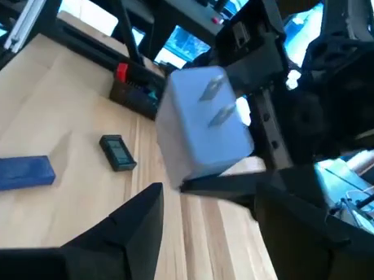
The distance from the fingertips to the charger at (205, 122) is 0.031 metres.
